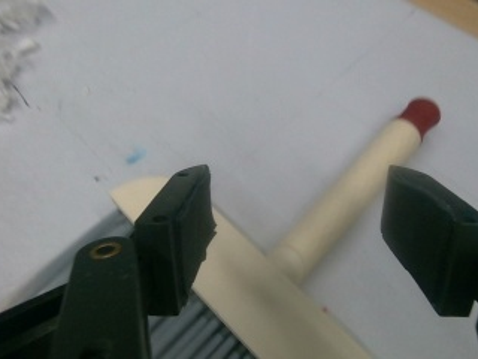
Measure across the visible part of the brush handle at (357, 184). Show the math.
True span ≈ 2.1 cm
Opposite edges: (344, 173), (372, 198)
Span in pixels = √((372 − 344)² + (198 − 173)²) = 38 px
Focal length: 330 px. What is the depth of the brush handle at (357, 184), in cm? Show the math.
Depth = focal length × true span ÷ span in pixels = 330 × 2.1 ÷ 38 = 18.2 cm
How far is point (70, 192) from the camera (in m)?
0.170
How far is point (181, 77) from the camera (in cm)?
21.9
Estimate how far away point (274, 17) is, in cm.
26.3
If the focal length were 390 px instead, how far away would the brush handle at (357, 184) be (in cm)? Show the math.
Depth = focal length × true span ÷ span in pixels = 390 × 2.1 ÷ 38 = 21.6 cm
